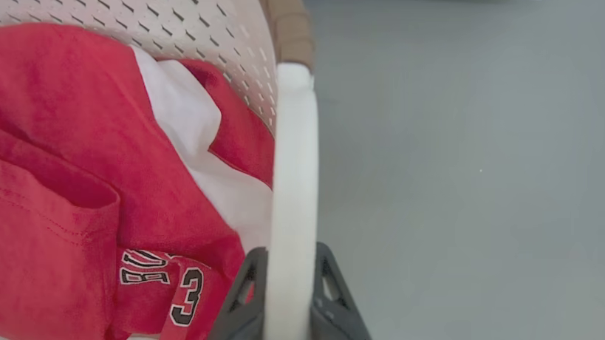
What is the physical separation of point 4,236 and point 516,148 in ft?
0.884

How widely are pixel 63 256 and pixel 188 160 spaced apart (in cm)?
6.9

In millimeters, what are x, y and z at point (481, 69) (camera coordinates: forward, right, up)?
(226, 103, 57)

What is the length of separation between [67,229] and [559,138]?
0.262m

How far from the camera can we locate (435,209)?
0.217m

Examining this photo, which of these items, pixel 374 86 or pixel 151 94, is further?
pixel 374 86

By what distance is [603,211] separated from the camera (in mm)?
215

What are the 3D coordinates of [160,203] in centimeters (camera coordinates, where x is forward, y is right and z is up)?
(16.1, -6.5, -1.5)

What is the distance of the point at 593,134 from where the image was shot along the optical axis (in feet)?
0.719

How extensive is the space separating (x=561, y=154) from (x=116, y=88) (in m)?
0.241

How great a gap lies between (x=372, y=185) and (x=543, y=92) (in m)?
0.111

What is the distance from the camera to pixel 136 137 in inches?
6.39

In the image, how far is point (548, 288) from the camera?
20.9 cm

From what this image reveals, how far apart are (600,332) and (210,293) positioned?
0.224 metres

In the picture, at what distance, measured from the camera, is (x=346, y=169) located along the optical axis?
0.735 ft

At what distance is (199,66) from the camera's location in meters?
0.175

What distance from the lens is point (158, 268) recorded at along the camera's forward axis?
0.550 ft

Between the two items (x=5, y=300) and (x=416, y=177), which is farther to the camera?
(x=416, y=177)

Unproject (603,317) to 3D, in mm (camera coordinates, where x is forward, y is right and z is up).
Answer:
(206, 175, -85)

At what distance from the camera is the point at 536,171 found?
21.8 centimetres
